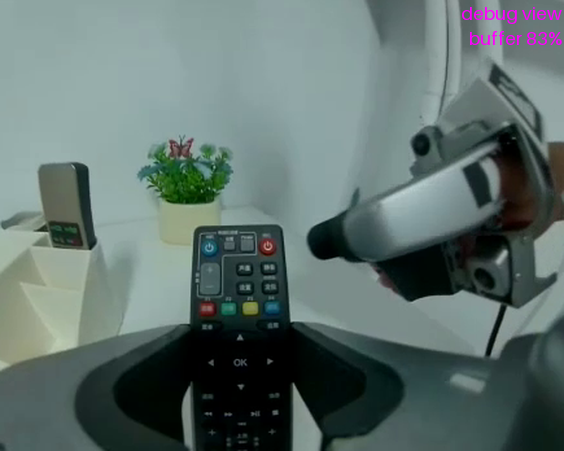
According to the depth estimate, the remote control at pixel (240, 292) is 3.6 inches from the camera.
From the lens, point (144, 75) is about 10.3 inches away.
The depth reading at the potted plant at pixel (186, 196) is 12.5 inches.
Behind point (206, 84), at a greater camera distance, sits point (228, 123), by 3.0 inches.
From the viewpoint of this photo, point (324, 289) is 11.9 inches away.
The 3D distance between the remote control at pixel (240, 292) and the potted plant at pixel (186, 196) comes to 11.1 inches.
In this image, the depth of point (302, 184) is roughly 27.9 inches.
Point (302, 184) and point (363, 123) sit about 18.1 inches from each other.
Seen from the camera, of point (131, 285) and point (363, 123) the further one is point (363, 123).
